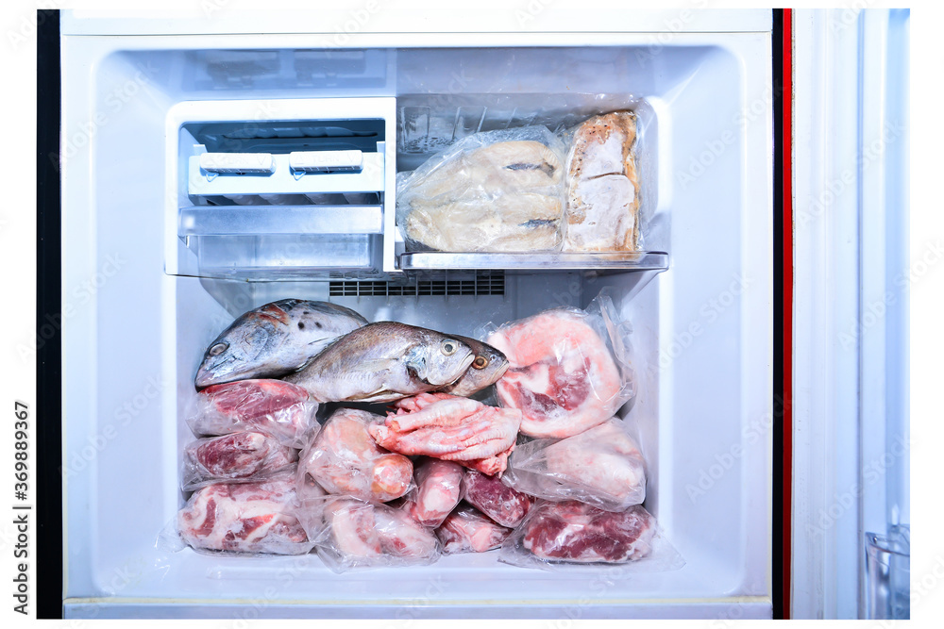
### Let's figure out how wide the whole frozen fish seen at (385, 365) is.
about 76 mm

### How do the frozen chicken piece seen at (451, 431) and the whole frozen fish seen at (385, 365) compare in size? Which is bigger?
the whole frozen fish

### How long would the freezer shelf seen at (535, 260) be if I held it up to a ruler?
about 237 mm

